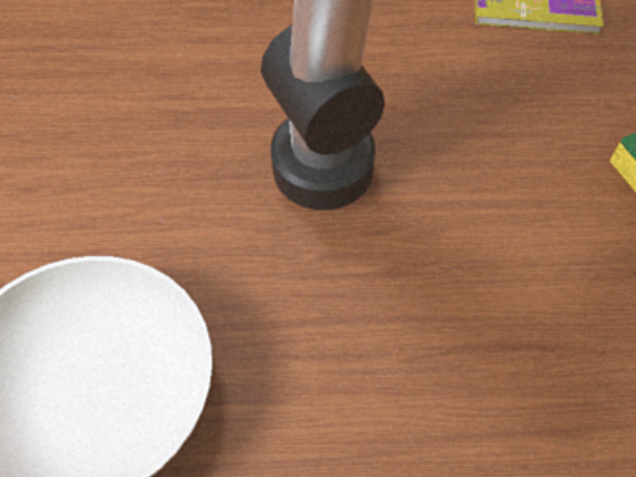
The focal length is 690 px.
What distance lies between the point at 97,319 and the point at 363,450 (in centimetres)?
21.4

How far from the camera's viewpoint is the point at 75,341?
50.0 cm

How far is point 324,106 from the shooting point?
0.460 m

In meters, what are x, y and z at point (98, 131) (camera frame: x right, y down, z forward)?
(-0.188, -0.092, 0.608)

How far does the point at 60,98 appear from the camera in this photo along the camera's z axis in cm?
62.8

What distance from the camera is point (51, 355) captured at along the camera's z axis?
49.5 centimetres

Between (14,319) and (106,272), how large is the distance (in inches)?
2.76

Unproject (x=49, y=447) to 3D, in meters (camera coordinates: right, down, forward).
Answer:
(-0.179, 0.140, 0.460)

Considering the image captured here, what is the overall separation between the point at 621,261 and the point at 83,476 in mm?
425

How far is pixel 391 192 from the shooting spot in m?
0.571

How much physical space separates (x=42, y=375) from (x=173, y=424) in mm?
106

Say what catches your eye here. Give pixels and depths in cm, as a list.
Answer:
- bowl (74, 384): 48.4 cm

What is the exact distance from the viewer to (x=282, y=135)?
21.98 inches

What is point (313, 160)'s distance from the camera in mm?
533

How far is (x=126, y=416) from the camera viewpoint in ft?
1.545
